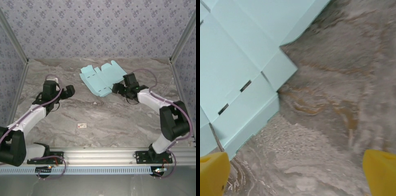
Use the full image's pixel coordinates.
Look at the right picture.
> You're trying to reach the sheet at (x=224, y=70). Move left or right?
Hmm, left.
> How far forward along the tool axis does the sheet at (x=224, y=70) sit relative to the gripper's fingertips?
Estimated 0.158 meters.
